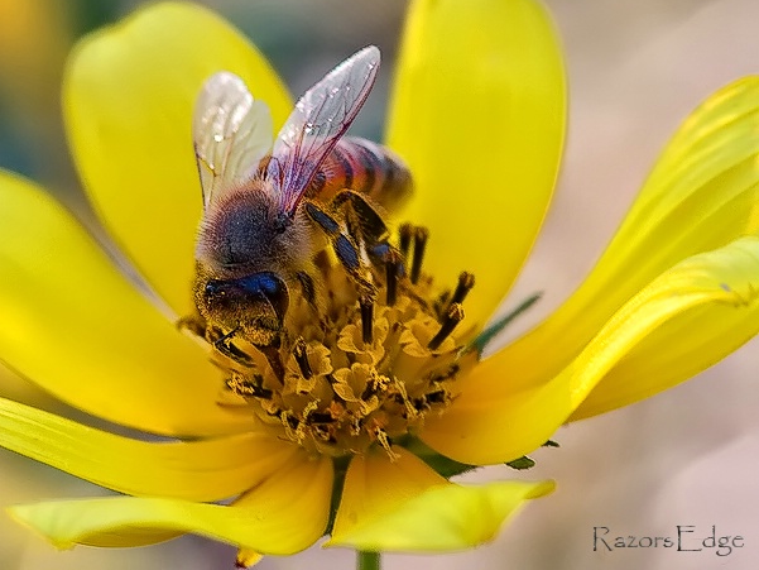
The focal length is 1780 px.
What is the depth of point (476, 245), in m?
0.073
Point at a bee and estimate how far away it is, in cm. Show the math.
Pixel: (287, 200)
Edges: (229, 351), (370, 46)
Apparent size = √((370 - 229)² + (351 - 46)²) = 336 px
Real size ≈ 1.2 cm
Depth = focal length · real size / apparent size = 1780 · 1.2 / 336 = 6.4 cm
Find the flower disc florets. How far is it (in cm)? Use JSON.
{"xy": [355, 368], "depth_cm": 6.5}
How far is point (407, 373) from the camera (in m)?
0.066
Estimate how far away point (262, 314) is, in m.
0.060
